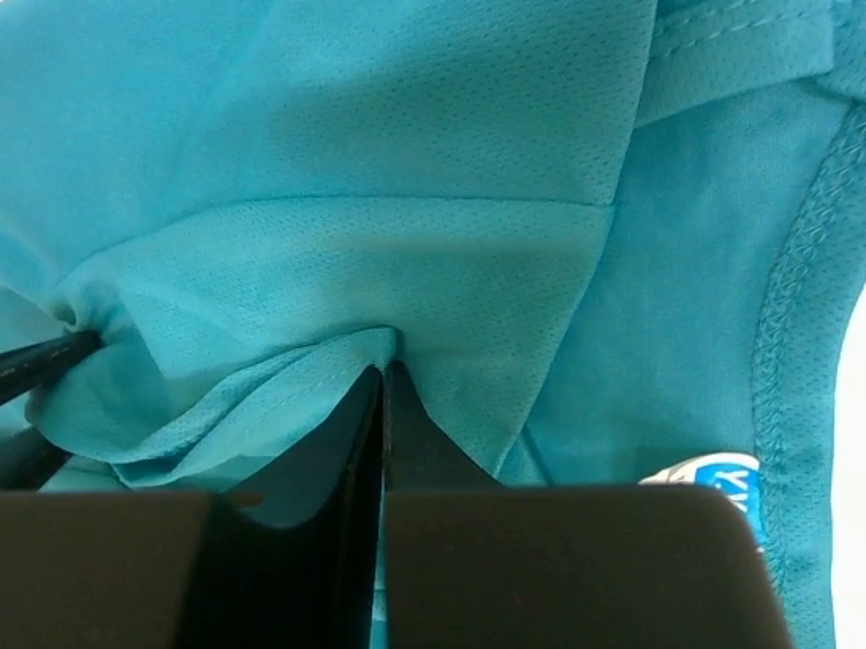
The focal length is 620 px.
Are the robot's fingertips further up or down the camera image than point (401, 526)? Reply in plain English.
In the camera image, the robot's fingertips appear further up.
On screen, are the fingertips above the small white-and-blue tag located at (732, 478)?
Yes.
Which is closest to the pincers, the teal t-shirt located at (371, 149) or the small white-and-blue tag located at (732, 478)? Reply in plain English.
Closer one's the teal t-shirt.
